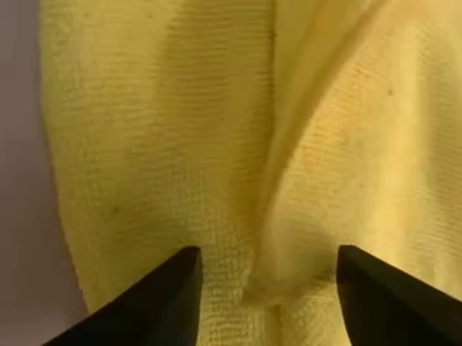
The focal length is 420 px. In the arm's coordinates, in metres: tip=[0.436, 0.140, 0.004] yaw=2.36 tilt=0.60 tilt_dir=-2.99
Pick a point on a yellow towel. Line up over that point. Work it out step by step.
Yellow towel: at (306, 105)
Where the gripper would land: (272, 263)
Error right in the image ≈ 0.009 m
Error up in the image ≈ 0.043 m
Image right, in the arm's axes = (cos(yaw), sin(yaw)) = (cos(2.36), sin(2.36)) = (-0.710, 0.704)
Image up, in the arm's axes = (-sin(yaw), cos(yaw)) = (-0.704, -0.710)
Move = error right * image right + error up * image up = 0.009 * (-0.710, 0.704) + 0.043 * (-0.704, -0.710) = (-0.037, -0.024) m
Goal = tip + move = (0.436, 0.140) + (-0.037, -0.024) = (0.399, 0.116) m
Distance to move = sqrt((-0.037)^2 + (-0.024)^2) = 0.044 m
Lined up before moving (within 0.02 m)? 0.044 >= 0.02, so no
